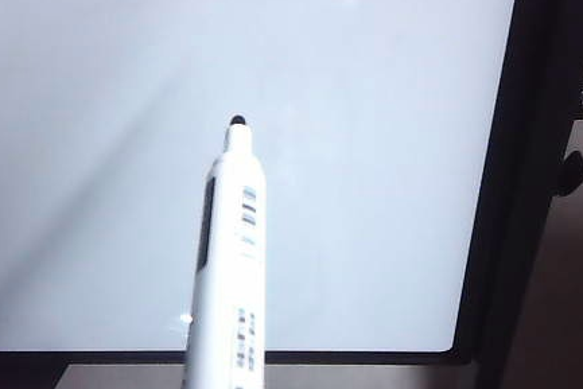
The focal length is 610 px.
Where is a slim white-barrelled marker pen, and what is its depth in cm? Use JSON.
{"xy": [230, 315], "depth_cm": 11.4}
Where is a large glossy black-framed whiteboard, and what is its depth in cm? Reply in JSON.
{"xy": [105, 85], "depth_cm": 33.9}
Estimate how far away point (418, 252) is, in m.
0.41
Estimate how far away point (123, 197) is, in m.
0.39
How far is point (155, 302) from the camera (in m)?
0.46
